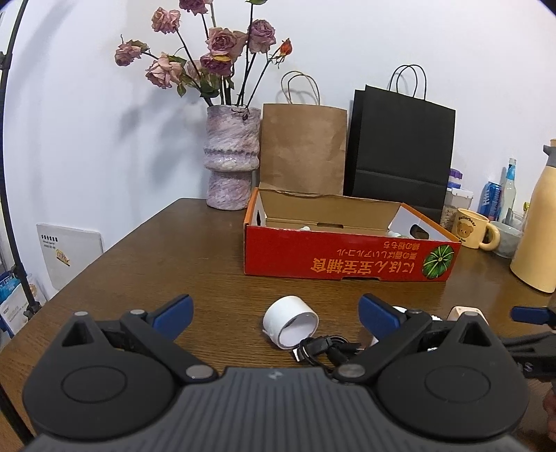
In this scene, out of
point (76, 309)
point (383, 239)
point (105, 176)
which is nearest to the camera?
point (76, 309)

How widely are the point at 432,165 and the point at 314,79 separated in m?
0.367

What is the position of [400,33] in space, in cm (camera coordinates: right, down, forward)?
(34.7, -55.7, 50.7)

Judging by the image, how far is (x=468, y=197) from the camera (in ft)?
1.800

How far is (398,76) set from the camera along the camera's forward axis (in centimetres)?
55.9

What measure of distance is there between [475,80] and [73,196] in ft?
4.654

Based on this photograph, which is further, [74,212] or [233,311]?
[74,212]

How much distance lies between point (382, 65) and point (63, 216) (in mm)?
1198

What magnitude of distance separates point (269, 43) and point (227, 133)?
213 mm

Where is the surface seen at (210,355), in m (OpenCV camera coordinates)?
(-0.059, 0.109, 0.205)

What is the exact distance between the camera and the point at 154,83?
0.413 metres

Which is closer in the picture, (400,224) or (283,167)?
(400,224)

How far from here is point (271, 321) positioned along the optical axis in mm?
213

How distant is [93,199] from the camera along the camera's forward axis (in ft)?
2.386

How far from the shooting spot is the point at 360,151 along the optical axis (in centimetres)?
53.7

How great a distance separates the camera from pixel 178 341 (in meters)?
0.215

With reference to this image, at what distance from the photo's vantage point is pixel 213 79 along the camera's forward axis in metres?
0.472

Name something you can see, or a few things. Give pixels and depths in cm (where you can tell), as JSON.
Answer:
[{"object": "white tape roll", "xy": [290, 325]}, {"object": "black paper bag", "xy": [400, 150], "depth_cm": 53.0}, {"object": "red cardboard box", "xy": [348, 257], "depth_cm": 33.0}, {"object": "brown paper bag", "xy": [302, 150], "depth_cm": 58.8}, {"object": "coiled black cable", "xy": [323, 348]}]
